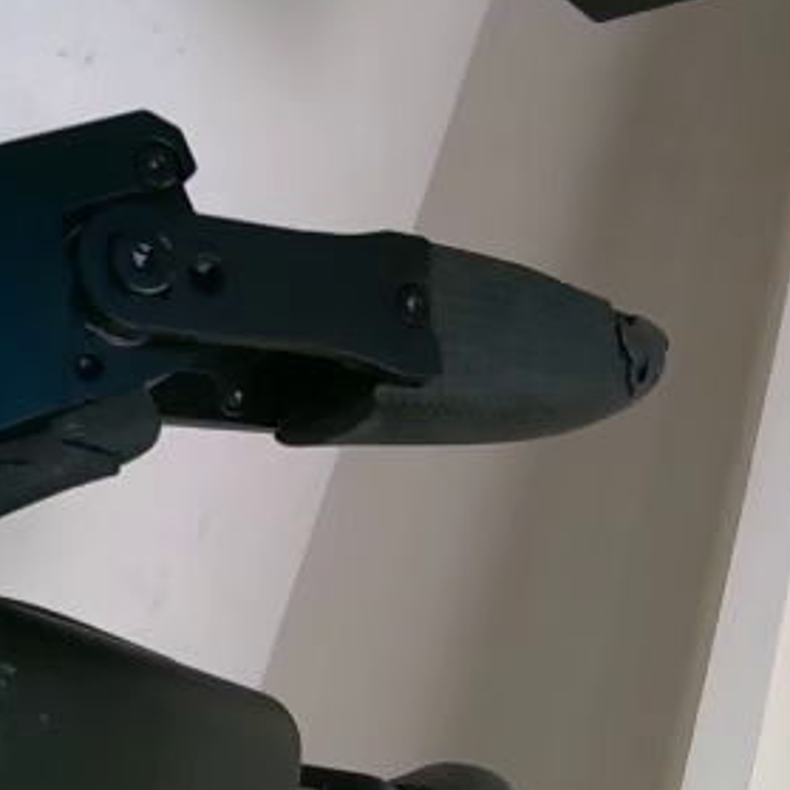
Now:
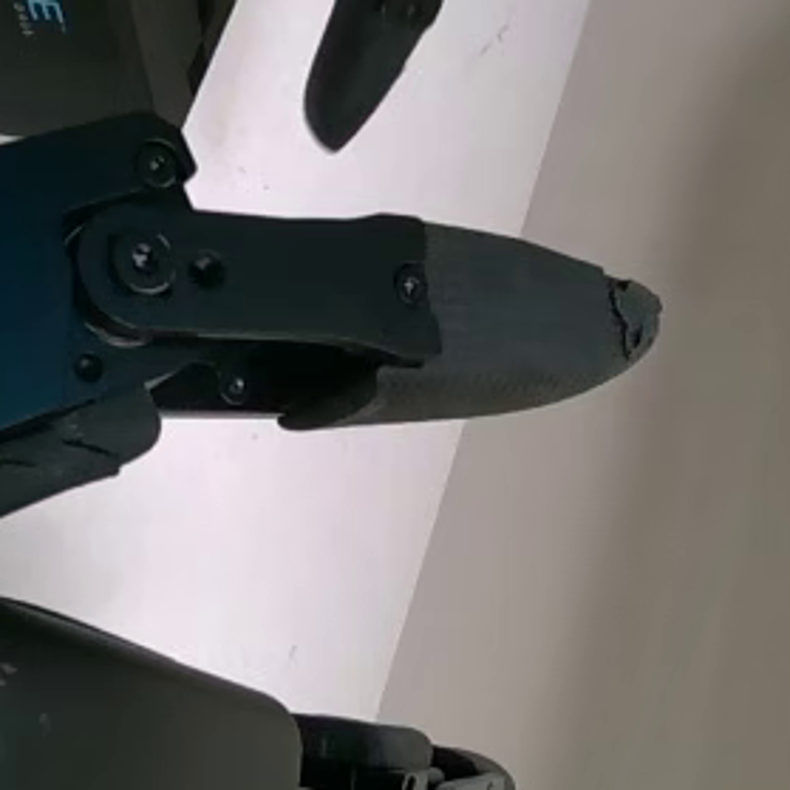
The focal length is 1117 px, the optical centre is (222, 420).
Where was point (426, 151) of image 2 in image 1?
[354, 39]
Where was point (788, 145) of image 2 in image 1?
[714, 57]
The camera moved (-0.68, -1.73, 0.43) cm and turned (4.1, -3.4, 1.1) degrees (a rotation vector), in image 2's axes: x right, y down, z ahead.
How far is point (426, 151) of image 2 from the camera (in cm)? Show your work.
In image 1: (354, 39)
Lens distortion: small
With the camera's turn undone = (354, 39) rotated by (-4.1, 3.4, -1.1) degrees = (412, 120)
Shift in y = 120 - 151 = -31 px
Pixels from centre = 120 - 420 = -300 px
Depth = (focal length * move down - pixels from centre * move ahead) / shift = (1117 * (-1.73) - (-300) * 0.43) / (-31) = (-1932.41 - (-129)) / (-31) = -1803.41 / (-31) = 58.2 cm
